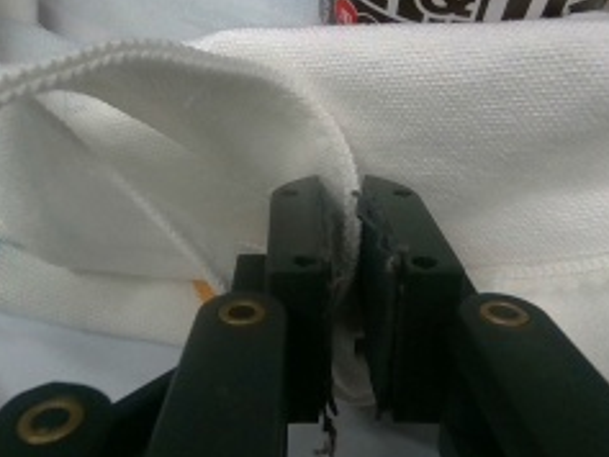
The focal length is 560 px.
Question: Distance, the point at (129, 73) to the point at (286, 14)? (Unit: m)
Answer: 0.11 metres.

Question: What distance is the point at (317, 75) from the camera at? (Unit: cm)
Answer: 8 centimetres.

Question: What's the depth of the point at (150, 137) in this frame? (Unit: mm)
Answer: 85 millimetres.

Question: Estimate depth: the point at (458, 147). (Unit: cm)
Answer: 8 centimetres.

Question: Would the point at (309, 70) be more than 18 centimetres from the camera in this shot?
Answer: No.

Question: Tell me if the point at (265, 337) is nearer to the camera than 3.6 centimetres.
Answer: No.

